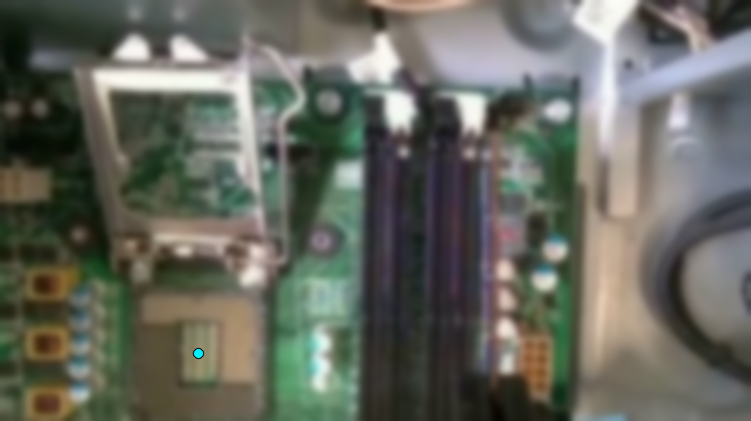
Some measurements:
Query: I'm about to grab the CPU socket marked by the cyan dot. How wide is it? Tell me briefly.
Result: I'd put it at 0.041 meters.
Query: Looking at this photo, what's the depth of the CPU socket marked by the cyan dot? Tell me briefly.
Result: It's about 0.193 meters away.
